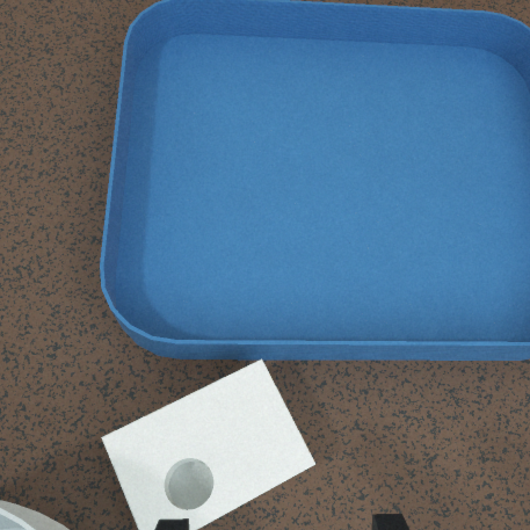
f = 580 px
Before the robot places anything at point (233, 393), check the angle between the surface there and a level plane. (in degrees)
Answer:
0 degrees.
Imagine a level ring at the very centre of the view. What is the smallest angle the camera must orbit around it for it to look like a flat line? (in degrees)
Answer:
67 degrees.
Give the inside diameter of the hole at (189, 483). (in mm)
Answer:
19 mm.
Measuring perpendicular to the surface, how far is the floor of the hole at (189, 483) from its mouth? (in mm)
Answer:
17 mm.
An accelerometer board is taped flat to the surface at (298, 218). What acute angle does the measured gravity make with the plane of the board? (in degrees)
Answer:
90 degrees.
